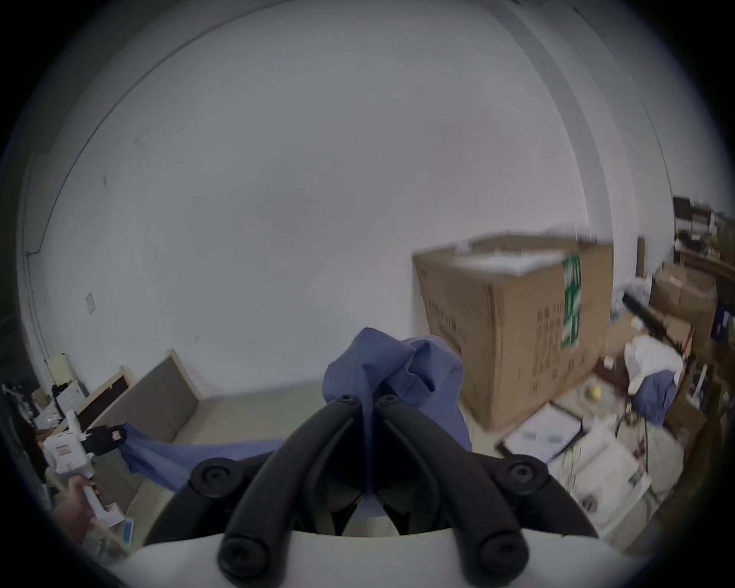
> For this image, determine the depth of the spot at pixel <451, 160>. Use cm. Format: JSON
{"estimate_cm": 85.2}
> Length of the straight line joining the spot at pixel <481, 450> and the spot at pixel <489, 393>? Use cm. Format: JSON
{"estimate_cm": 18.6}
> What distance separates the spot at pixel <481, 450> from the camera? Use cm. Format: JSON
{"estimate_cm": 46.1}
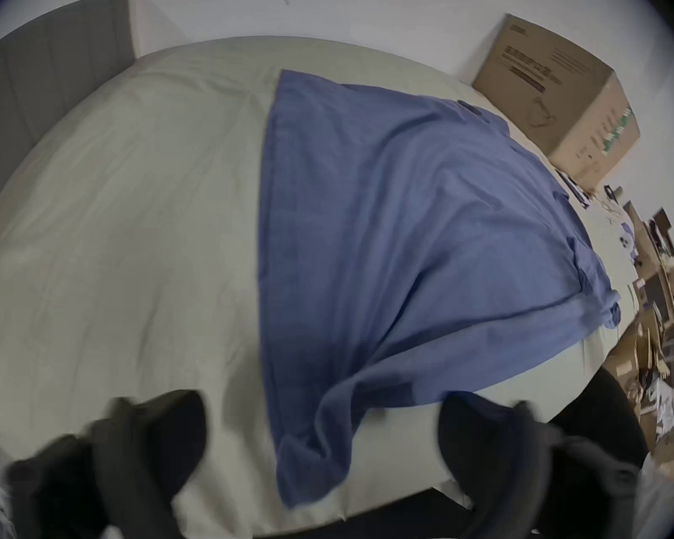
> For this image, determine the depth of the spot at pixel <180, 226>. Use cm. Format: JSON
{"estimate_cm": 14.4}
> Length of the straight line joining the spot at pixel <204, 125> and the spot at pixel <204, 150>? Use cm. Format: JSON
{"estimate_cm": 5.7}
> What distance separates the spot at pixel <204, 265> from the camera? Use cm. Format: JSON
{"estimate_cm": 13.5}
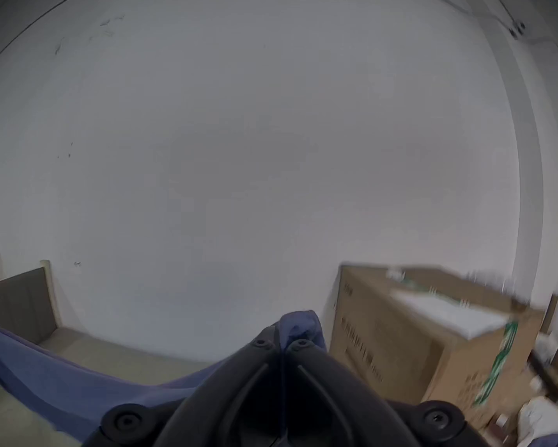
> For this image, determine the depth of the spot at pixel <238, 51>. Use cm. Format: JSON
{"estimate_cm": 80.2}
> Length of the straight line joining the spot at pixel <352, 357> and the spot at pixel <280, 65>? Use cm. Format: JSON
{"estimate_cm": 117.9}
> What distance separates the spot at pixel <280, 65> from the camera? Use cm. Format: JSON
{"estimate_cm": 81.5}
